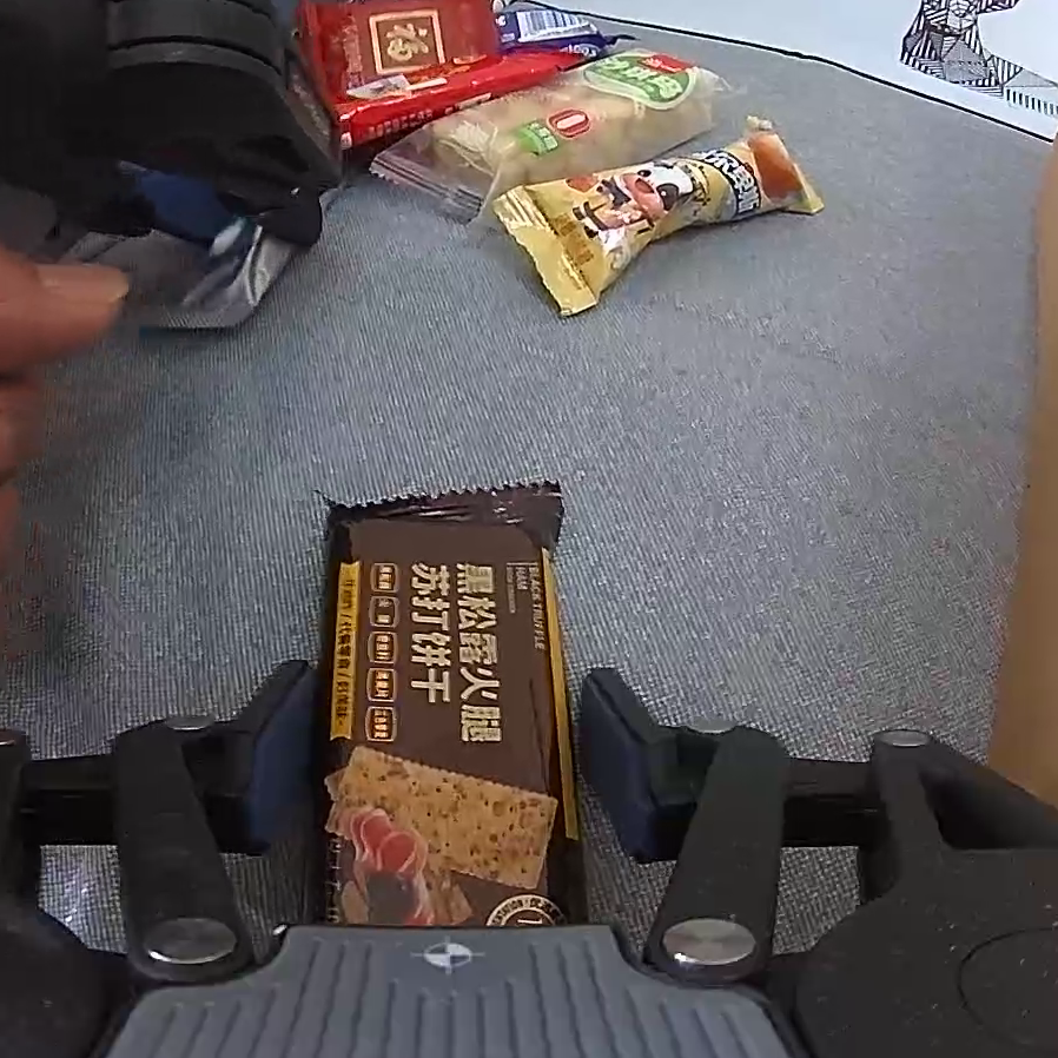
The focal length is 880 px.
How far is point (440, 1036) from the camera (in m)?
0.05
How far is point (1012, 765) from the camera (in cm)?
13.6
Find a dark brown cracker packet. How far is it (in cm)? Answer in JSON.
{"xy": [449, 824], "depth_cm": 11.3}
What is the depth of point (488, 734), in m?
0.12
